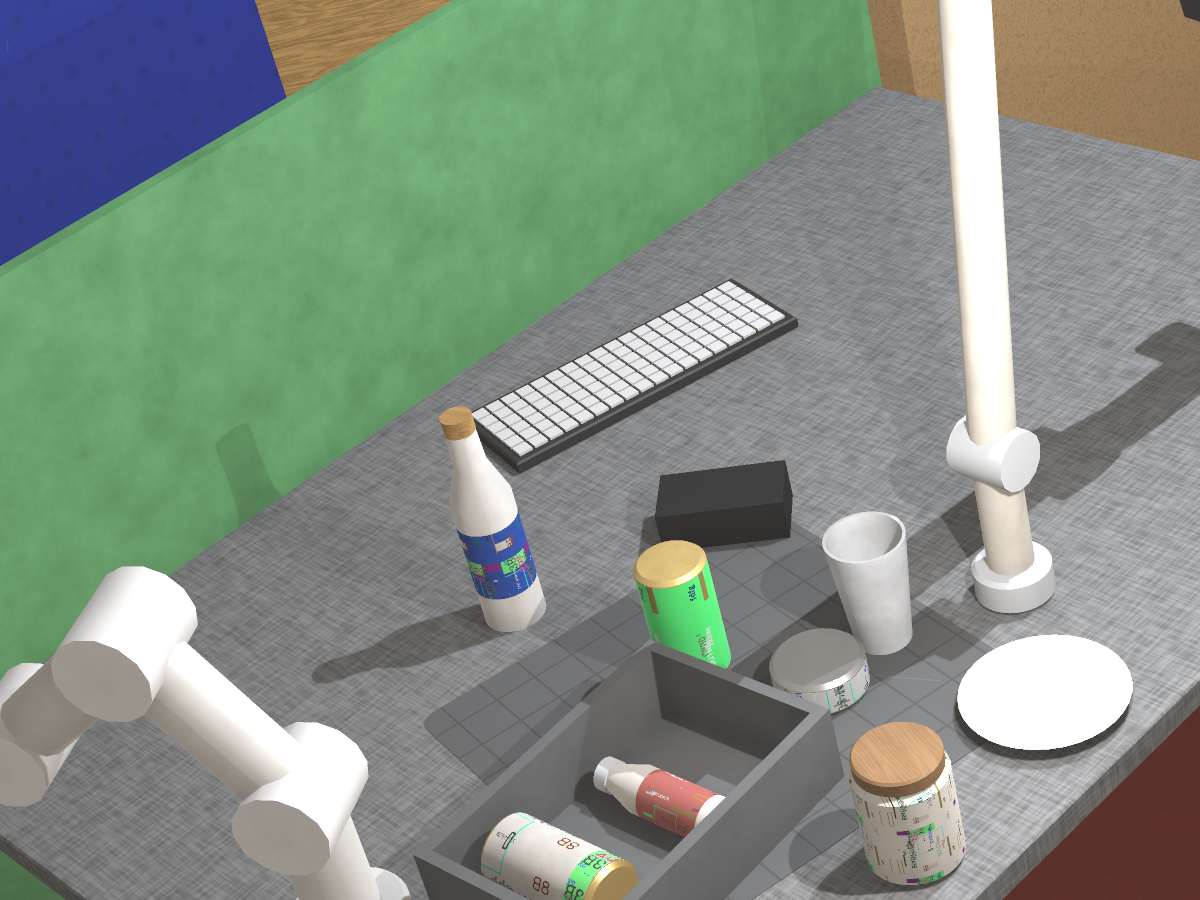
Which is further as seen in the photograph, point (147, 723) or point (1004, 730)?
point (147, 723)

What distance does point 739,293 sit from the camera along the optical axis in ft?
8.836

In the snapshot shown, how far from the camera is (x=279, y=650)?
2366 mm

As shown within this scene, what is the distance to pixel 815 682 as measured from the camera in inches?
82.39

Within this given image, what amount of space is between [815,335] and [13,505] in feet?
2.825

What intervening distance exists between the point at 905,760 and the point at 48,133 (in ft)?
4.879

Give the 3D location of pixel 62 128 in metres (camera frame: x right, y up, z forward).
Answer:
(-0.643, 0.384, 2.904)

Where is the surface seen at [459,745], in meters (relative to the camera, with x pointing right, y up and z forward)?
(-0.126, -0.266, 2.185)

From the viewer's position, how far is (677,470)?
2.467m

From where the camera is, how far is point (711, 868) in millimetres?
1929

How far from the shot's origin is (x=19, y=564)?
238.7 centimetres

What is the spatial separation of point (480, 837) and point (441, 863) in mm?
64

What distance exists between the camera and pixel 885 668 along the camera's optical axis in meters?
2.142

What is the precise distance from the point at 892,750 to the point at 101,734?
0.825m

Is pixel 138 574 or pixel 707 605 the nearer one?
pixel 138 574

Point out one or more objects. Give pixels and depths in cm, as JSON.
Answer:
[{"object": "box", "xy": [725, 505], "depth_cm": 232.1}, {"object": "plate", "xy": [1045, 692], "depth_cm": 206.3}]

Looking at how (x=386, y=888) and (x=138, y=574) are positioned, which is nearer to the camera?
(x=138, y=574)

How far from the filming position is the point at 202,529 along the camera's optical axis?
2.531 m
